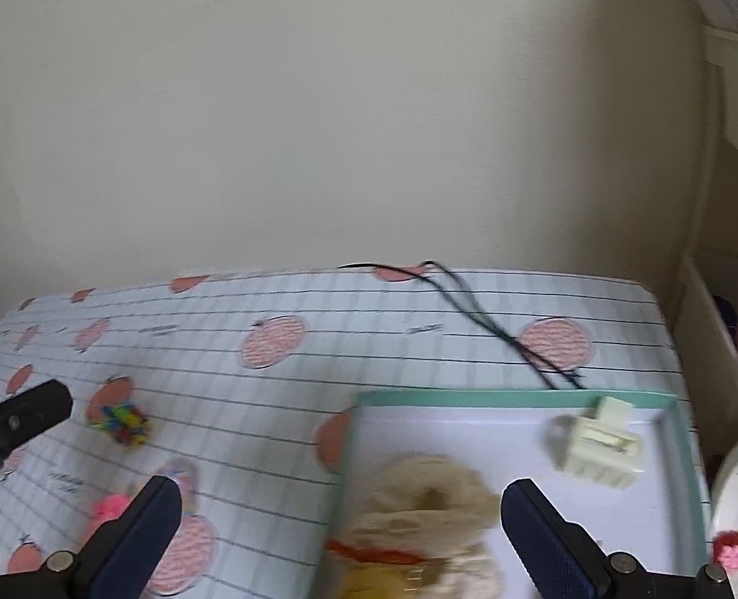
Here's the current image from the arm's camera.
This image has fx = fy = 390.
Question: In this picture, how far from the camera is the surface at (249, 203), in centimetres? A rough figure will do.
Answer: 49 centimetres

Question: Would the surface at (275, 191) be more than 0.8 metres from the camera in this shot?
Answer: no

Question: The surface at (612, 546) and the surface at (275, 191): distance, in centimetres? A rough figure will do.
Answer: 49 centimetres

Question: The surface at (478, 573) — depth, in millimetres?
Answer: 150 millimetres

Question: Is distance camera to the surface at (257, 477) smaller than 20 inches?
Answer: yes

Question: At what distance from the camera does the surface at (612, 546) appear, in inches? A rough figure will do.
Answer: 6 inches

